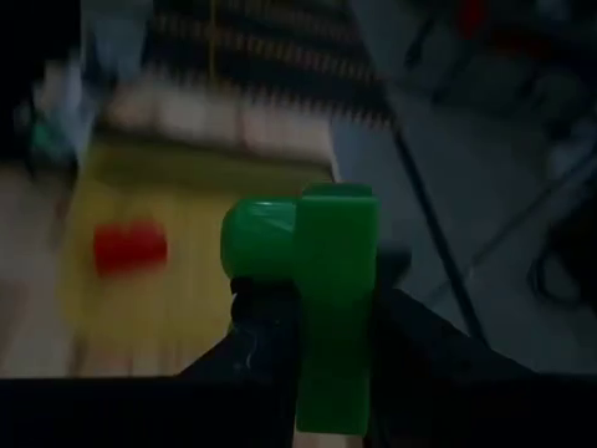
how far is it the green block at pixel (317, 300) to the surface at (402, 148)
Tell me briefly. About 2.38 meters apart.
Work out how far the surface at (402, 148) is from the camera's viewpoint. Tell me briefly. Approximately 2.37 meters.
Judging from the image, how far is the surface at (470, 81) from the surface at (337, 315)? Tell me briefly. About 3.33 meters, straight-line.
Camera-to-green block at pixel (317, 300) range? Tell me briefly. Somewhere near 0.10 meters.
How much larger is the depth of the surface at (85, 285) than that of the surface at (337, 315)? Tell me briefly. Close to 0.27 meters.
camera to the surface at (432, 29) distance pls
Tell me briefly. The surface at (432, 29) sits about 3.00 meters away.
